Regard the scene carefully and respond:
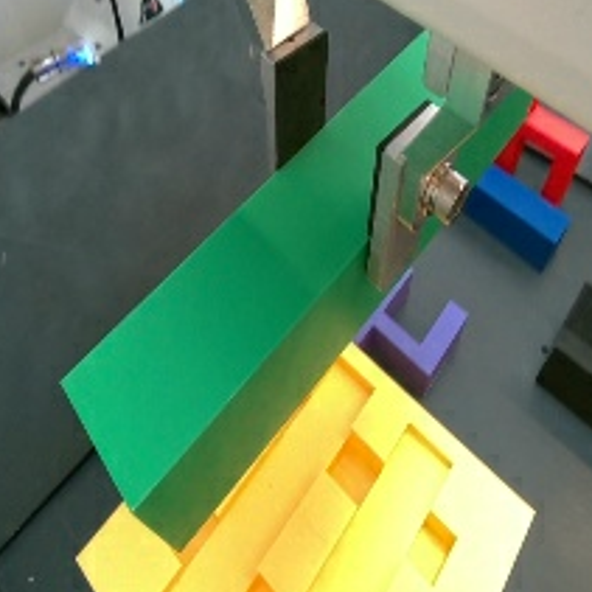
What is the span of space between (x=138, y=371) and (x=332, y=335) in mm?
59

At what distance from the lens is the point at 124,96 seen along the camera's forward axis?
40.5 cm

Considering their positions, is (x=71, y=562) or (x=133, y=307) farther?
(x=133, y=307)

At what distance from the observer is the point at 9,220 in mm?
359

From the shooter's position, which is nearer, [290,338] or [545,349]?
[290,338]

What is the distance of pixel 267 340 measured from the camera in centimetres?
12.0

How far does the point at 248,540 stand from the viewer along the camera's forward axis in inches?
12.45

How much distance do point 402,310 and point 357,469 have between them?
154 mm

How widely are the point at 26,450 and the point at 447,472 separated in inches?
13.39

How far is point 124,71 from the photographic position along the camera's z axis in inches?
15.91

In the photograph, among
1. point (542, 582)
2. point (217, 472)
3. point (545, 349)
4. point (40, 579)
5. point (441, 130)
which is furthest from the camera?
point (545, 349)

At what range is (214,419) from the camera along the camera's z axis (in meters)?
0.111

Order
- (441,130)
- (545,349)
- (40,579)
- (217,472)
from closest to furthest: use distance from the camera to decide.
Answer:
(441,130) < (217,472) < (40,579) < (545,349)

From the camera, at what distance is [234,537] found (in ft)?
1.041

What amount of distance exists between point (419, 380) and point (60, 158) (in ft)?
1.135

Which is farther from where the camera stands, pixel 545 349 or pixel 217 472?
pixel 545 349

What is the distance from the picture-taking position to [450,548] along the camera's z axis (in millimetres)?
313

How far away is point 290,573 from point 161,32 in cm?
37.4

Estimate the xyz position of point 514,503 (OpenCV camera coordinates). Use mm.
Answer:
(157, 112, 307)

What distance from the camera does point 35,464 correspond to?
0.370 metres

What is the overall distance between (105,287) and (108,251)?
25 millimetres

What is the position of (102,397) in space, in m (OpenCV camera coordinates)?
(-0.050, 0.020, 0.116)

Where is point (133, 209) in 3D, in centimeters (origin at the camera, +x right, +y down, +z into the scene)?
(-15.0, -6.0, 41.1)
